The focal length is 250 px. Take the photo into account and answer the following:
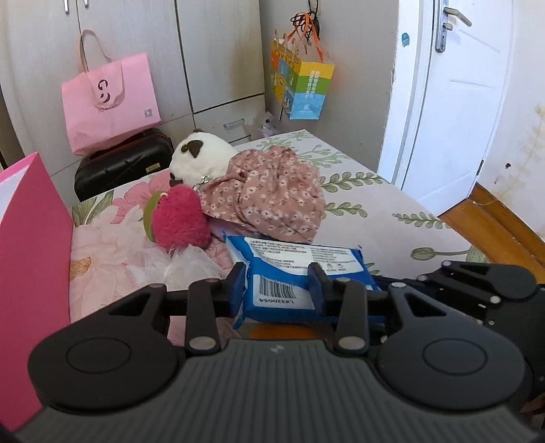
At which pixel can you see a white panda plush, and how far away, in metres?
[201,153], 0.243 metres

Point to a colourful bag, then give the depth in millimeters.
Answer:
(303, 89), 670 millimeters

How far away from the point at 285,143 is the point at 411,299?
13.25 inches

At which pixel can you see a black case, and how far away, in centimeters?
(126, 160), 66.5 centimeters

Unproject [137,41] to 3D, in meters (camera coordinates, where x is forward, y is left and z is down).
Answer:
(0.630, 0.471, -0.580)

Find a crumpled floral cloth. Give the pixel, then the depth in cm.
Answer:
[273, 194], 18.4 cm

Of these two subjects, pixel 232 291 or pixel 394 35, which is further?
pixel 394 35

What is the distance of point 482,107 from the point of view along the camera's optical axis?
753 millimetres

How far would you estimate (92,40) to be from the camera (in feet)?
1.72

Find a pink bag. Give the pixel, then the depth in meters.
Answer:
(109,99), 0.606 meters

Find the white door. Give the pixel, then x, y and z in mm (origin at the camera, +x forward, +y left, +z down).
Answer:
(450, 102), at (638, -578, -358)

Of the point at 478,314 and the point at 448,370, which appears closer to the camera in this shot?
the point at 448,370

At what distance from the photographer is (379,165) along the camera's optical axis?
0.68 metres

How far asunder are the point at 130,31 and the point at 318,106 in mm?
694

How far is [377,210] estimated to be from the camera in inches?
10.51

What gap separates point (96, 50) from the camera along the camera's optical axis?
0.56 m

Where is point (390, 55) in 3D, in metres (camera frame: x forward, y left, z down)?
(0.481, -0.276, -0.373)

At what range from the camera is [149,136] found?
0.74 m

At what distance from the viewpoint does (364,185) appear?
0.991ft

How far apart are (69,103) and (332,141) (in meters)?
0.88

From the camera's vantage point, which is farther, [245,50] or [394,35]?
[245,50]

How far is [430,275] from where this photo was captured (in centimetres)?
16.2

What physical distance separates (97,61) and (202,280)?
911 millimetres
